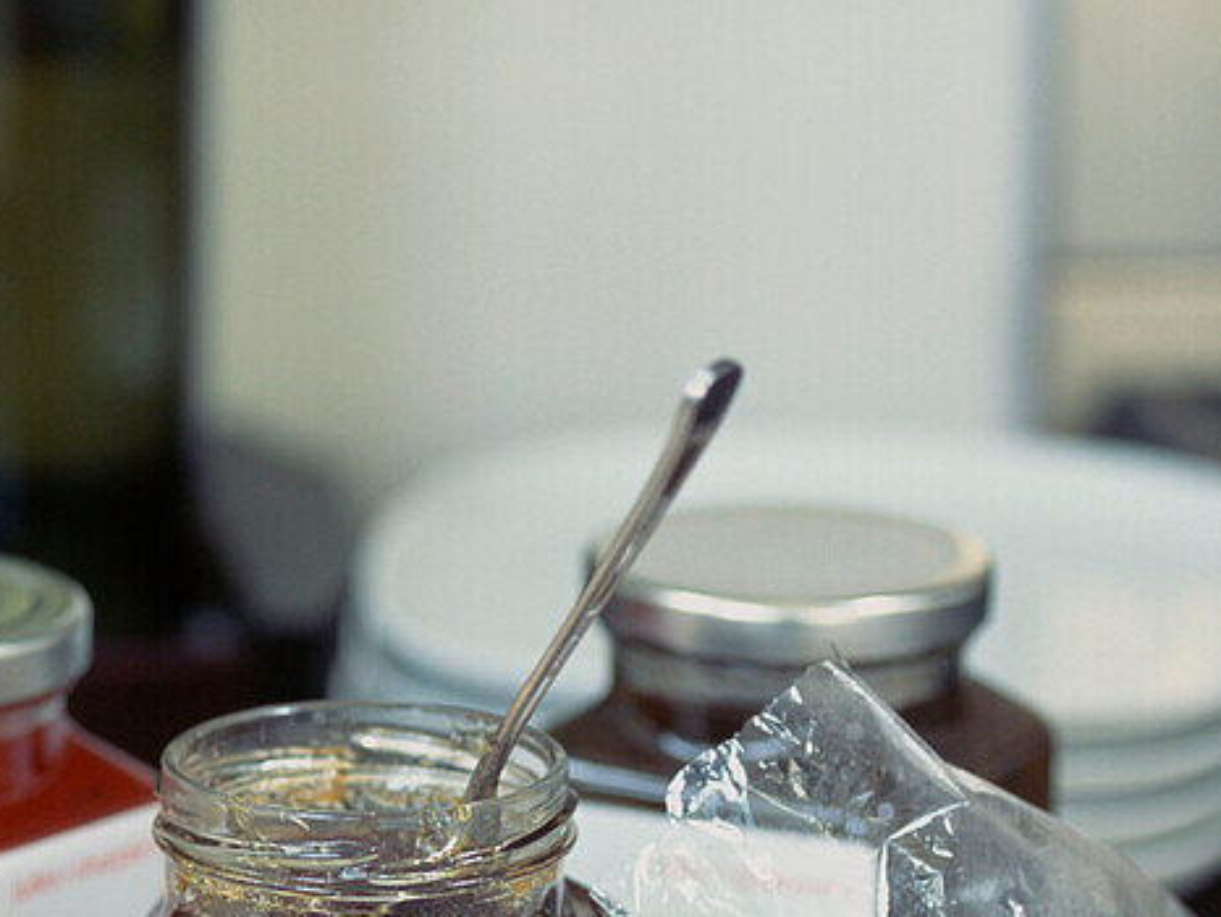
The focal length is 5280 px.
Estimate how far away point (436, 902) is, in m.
0.77
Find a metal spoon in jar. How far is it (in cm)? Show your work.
Position in the image: (611, 559)
Edges: (467, 800), (732, 362)
Apparent size = sqrt((732 - 467)**2 + (800 - 362)**2) = 512 px
Physical size ~ 7.5 cm
Depth = focal length * physical size / apparent size = 5280 * 7.5 / 512 = 77.3 cm
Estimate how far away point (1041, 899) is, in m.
0.79
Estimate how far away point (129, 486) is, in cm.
107.8
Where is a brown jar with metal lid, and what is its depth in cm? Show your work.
Position in the image: (792, 619)
Edges: (614, 643), (965, 643)
Apparent size = 965 - 614 = 351 px
Physical size ~ 5.6 cm
Depth = focal length * physical size / apparent size = 5280 * 5.6 / 351 = 84.2 cm
